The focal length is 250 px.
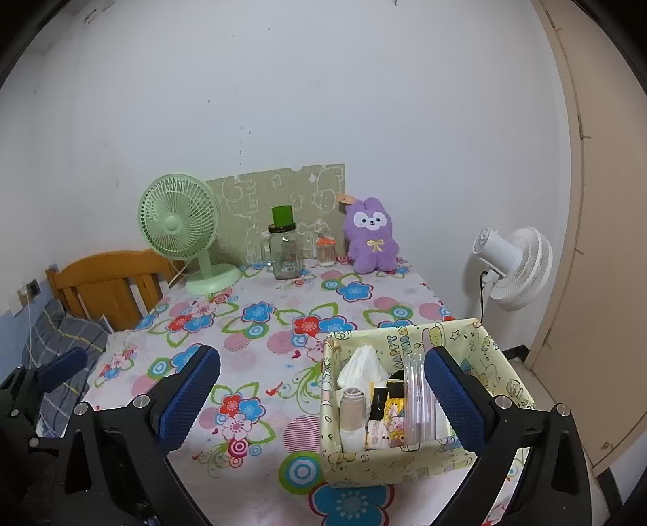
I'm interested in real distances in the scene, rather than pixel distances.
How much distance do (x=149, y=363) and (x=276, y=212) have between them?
44.3cm

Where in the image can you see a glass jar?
(286,253)

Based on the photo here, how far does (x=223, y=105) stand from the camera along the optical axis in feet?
1.847

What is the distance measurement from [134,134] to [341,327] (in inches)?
34.76

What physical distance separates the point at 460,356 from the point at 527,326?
45.45 inches

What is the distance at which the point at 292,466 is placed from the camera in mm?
215

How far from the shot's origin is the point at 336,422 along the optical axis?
0.619 ft

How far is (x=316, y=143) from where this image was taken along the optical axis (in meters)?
0.634

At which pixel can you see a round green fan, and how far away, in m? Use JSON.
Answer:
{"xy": [178, 219], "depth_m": 0.479}

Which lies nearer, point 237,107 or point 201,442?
point 201,442

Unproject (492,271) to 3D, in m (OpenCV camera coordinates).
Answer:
(0.536, -0.019, 0.650)

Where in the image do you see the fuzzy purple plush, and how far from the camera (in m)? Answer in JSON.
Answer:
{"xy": [372, 239], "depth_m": 0.626}

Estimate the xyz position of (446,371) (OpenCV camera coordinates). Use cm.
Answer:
(5.2, 3.9, 8.8)

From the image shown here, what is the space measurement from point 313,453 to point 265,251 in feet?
2.048

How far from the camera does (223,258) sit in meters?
0.765

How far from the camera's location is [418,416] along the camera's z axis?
0.196 metres

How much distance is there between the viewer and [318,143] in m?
0.634

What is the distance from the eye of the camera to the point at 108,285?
0.737 m

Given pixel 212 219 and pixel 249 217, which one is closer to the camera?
pixel 212 219

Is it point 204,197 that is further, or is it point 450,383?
point 204,197
